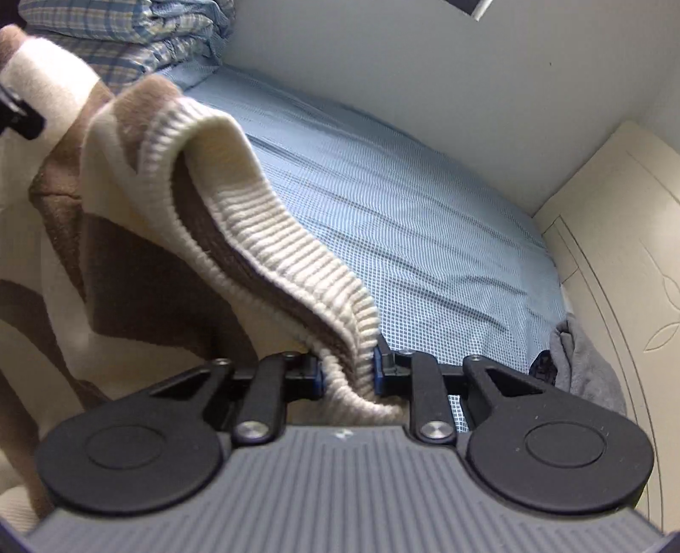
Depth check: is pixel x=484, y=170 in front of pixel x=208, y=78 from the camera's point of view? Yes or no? No.
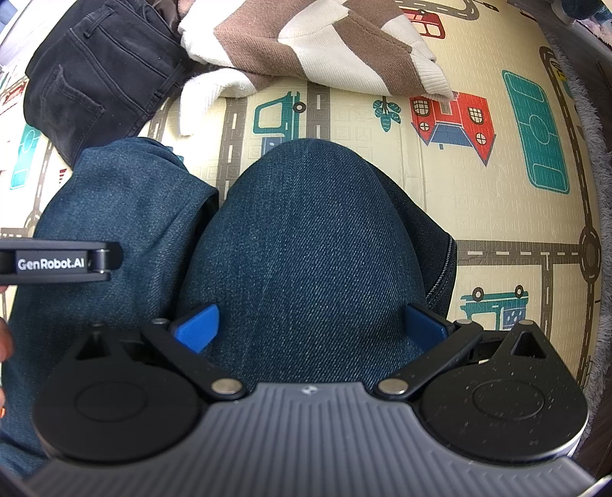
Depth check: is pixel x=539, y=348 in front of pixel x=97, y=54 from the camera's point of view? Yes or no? Yes.
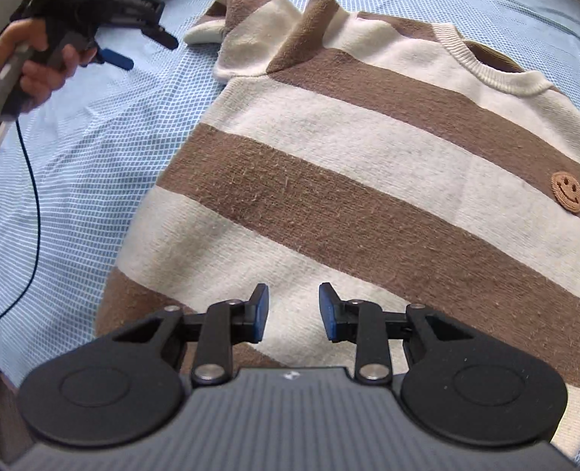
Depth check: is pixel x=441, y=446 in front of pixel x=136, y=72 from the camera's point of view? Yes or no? Yes.
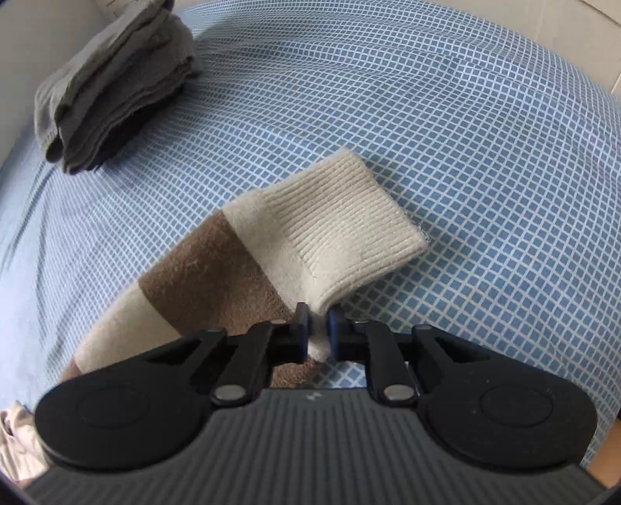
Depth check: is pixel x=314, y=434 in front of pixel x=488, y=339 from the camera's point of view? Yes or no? Yes.
